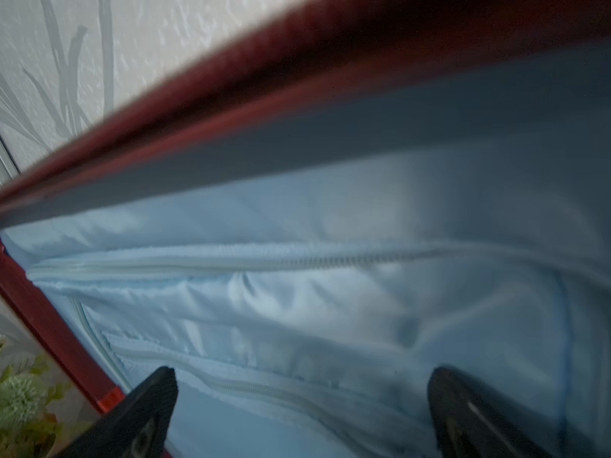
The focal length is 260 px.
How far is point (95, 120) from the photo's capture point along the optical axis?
0.35m

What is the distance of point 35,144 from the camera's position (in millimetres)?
437

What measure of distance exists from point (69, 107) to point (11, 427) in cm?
41.8

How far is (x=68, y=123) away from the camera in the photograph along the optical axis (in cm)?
37.7

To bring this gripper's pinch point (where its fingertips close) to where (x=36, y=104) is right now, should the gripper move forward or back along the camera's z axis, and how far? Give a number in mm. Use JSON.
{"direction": "forward", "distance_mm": 296}

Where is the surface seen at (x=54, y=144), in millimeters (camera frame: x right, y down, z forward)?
(-412, -129, 413)

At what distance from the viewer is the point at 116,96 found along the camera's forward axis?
31.2 centimetres

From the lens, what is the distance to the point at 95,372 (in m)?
0.26

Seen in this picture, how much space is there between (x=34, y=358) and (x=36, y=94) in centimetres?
39.5

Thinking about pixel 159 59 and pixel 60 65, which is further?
pixel 60 65

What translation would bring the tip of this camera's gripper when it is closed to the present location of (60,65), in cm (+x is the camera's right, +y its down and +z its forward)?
(-32.1, -25.3, 23.9)

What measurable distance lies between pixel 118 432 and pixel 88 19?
39.8 cm

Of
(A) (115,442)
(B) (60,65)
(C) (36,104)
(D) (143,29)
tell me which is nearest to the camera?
(A) (115,442)

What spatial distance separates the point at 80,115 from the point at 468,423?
50.3 centimetres

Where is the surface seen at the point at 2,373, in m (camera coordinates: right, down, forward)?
(-0.456, 0.203, 0.374)

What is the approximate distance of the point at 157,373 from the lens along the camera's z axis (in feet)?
0.28

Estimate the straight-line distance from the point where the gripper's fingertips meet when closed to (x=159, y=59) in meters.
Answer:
0.31

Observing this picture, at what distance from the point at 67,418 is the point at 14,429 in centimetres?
7.3

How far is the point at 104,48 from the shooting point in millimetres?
290

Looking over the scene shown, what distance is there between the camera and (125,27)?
265mm

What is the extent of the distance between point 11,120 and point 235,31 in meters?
0.51

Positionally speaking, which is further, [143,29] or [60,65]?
[60,65]

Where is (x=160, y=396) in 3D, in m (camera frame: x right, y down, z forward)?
(-0.047, 0.051, 0.082)

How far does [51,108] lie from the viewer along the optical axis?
1.244ft

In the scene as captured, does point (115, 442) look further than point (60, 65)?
No

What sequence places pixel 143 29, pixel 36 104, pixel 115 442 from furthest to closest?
pixel 36 104
pixel 143 29
pixel 115 442
